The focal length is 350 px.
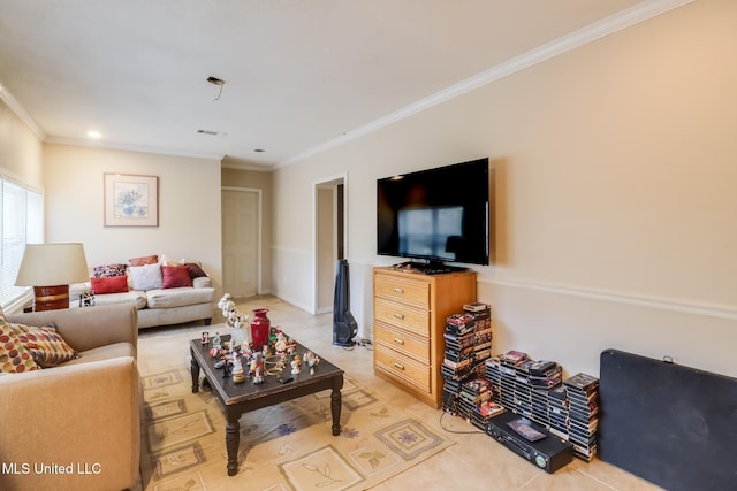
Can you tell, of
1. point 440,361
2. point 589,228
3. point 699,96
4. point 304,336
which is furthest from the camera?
point 304,336

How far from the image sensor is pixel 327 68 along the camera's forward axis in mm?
2607

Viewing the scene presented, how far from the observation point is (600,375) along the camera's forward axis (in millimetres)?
2043

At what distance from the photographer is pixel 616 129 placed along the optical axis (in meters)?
2.06

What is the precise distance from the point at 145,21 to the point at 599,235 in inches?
116

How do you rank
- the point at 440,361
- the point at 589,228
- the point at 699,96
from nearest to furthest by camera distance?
the point at 699,96
the point at 589,228
the point at 440,361

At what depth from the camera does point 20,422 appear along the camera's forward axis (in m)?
1.41

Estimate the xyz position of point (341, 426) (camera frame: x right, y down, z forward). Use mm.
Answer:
(-181, 1212, 2369)

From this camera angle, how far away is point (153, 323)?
4.37 metres

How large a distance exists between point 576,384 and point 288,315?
4043 mm

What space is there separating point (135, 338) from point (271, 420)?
4.22 feet

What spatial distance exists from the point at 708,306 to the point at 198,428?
3.01m

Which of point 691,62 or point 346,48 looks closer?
point 691,62

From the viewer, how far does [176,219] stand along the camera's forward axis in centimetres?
539

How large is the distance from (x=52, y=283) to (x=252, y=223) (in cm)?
429

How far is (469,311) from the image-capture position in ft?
8.73

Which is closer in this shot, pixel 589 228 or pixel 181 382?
pixel 589 228

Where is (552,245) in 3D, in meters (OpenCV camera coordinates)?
(1.23, 0.00, 2.36)

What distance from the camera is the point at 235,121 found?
152 inches

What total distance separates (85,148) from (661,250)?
6.25 metres

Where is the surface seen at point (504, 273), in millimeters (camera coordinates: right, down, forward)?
(1018, 206, 2635)

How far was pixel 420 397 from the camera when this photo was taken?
2.74 meters

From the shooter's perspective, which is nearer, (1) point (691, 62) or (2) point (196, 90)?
(1) point (691, 62)
